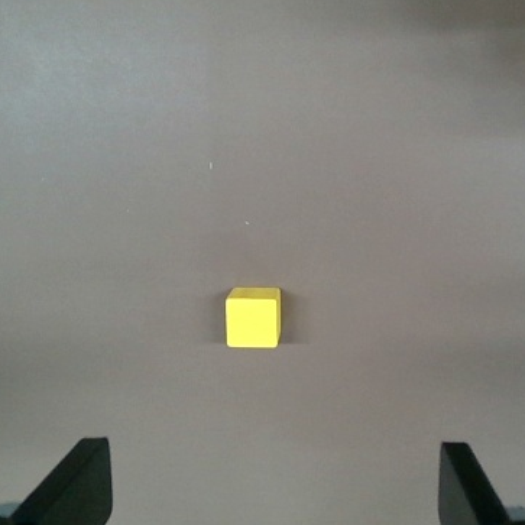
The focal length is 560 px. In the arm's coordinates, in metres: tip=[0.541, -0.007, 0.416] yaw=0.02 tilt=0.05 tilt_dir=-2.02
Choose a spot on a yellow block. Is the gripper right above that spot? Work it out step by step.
Yellow block: at (253, 308)
Where the gripper would land: (311, 246)
Error right in the picture ≈ -0.055 m
Error up in the picture ≈ -0.053 m
Picture right, in the arm's axes = (cos(yaw), sin(yaw)) = (cos(0.02), sin(0.02)) = (1.000, 0.020)
Picture up, in the arm's axes = (-sin(yaw), cos(yaw)) = (-0.020, 1.000)
Move = error right × picture right + error up × picture up = -0.055 × (1.000, 0.020) + (-0.053) × (-0.020, 1.000) = (-0.054, -0.054) m
New position = tip + move = (0.541, -0.007) + (-0.054, -0.054) = (0.487, -0.061) m
Distance to move = √((-0.054)² + (-0.054)²) = 0.076 m
Lined up (within 0.02 m)? 0.076 ≥ 0.02, so no
